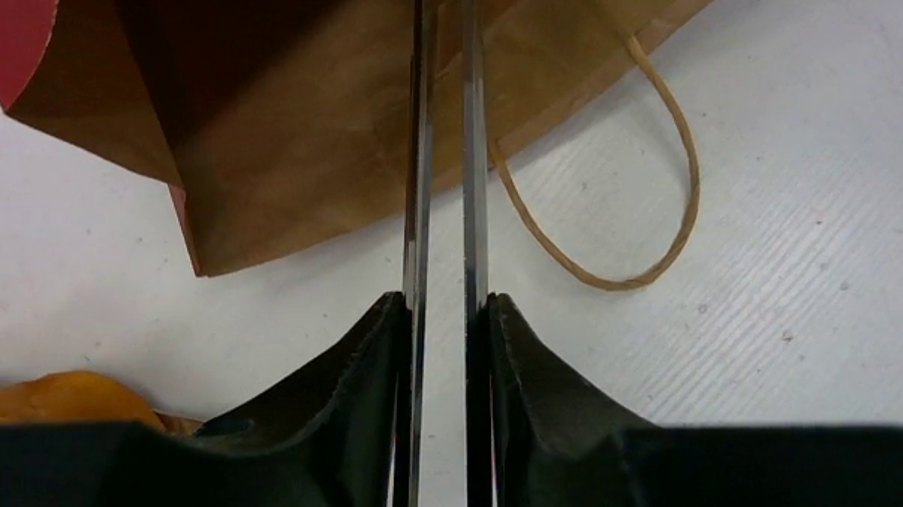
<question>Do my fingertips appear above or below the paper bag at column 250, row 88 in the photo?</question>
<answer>below</answer>
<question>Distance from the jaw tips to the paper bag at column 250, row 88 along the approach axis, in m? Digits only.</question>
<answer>0.13</answer>
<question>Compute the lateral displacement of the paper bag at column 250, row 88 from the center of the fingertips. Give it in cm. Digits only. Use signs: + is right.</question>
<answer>-9</answer>
